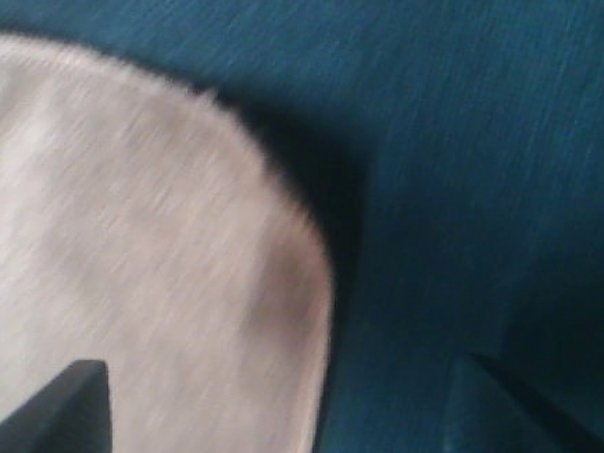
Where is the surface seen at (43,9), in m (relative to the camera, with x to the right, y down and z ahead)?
(-0.059, -0.049, 0.157)

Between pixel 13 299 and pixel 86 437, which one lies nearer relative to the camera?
pixel 86 437

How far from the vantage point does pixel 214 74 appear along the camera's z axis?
0.14 metres

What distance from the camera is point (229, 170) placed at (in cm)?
14.4

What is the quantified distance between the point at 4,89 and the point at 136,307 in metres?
0.06

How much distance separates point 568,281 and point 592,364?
0.050 feet

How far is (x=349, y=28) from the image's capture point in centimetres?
13.5

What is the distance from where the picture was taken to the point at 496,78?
5.02 inches

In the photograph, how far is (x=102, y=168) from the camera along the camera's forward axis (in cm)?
15.4

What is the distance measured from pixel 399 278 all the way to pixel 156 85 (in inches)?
2.60

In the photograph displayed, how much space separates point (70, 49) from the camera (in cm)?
15.6

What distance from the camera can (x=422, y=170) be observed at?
0.13 meters

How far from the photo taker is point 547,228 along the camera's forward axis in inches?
4.99

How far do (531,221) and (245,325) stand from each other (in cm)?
6.0

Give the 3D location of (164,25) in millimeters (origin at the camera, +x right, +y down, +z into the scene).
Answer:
(-29, -43, 148)

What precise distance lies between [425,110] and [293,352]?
0.179 feet

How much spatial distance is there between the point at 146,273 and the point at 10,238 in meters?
0.04

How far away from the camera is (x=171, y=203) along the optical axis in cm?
15.0

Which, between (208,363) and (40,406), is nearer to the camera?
(40,406)

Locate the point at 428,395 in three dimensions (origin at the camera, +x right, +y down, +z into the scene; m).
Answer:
(0.025, 0.033, 0.137)
